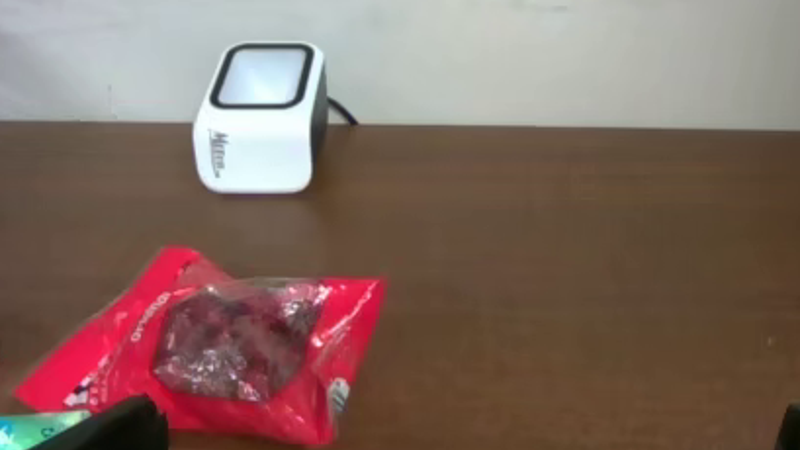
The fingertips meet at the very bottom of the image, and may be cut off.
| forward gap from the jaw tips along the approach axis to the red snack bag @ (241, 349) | 16.3 centimetres. |
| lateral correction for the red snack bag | Left: 10.4 centimetres. |
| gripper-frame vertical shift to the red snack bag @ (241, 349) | Down: 11.2 centimetres. |
